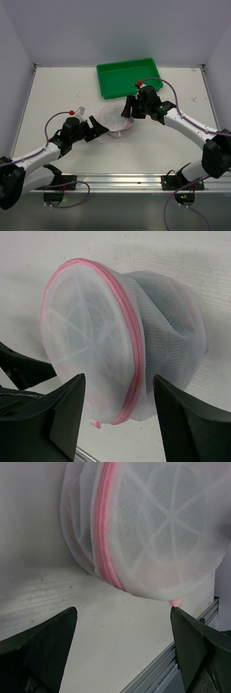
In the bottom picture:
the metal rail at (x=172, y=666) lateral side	right
